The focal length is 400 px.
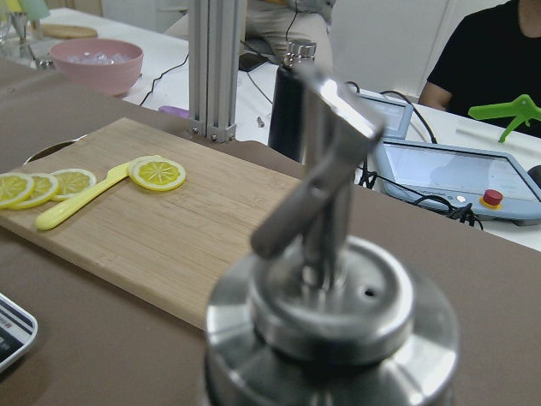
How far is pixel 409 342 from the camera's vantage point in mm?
143

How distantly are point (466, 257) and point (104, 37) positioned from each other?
129.7 cm

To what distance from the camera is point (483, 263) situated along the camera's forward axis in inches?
17.13

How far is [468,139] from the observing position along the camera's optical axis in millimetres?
959

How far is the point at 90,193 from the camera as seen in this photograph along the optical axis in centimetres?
41.8

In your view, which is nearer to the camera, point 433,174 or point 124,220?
point 124,220

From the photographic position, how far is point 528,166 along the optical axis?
0.874 m

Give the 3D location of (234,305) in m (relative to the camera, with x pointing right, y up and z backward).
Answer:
(-0.014, -0.041, -0.157)

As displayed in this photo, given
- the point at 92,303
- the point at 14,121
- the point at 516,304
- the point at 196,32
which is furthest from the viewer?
the point at 14,121

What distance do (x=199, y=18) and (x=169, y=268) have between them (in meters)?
0.323

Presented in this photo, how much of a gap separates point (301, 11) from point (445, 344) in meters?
1.493

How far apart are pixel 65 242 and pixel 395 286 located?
321 millimetres

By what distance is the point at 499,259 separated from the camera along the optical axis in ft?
1.456

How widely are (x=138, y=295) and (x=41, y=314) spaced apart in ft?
0.247

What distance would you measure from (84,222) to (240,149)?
243 millimetres

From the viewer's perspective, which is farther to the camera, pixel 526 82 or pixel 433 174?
pixel 526 82

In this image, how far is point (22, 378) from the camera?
0.914 feet

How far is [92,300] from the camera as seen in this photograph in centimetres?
33.8

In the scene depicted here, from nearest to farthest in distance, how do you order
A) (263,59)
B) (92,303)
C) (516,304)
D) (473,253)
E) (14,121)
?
(92,303), (516,304), (473,253), (14,121), (263,59)

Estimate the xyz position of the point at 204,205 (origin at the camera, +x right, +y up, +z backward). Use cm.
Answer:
(-7.3, -0.2, -43.5)

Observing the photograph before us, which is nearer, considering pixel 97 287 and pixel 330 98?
pixel 330 98

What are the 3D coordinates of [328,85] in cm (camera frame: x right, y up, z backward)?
(1.8, 3.6, -12.0)

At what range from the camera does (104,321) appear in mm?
323
